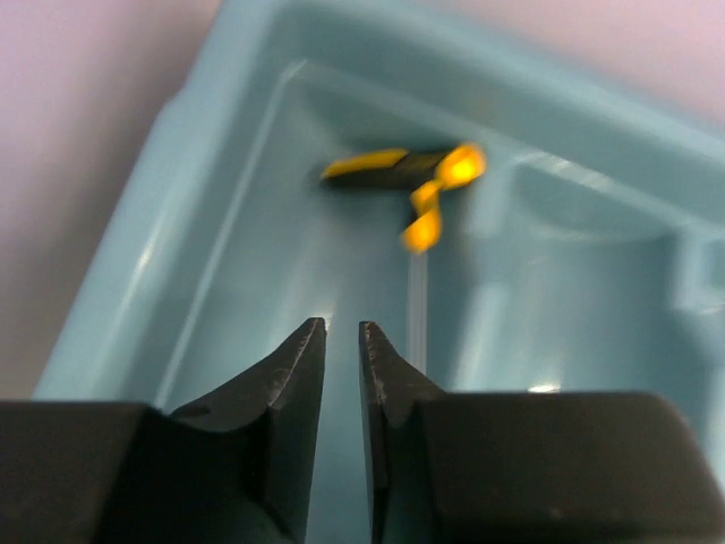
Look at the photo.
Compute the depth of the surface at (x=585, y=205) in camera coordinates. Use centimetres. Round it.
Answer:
That's 25 cm.
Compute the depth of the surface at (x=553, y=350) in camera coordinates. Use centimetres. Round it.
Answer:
That's 24 cm.
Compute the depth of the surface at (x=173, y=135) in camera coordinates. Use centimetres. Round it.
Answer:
That's 15 cm.
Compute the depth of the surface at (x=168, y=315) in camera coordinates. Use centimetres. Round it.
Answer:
That's 16 cm.
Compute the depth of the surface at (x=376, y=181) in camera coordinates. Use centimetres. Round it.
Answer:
That's 22 cm.
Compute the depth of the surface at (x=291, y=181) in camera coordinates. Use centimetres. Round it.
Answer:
That's 22 cm.
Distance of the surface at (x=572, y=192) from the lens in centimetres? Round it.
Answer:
Close to 24 cm.
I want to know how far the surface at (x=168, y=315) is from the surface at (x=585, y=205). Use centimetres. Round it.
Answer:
Just about 22 cm.
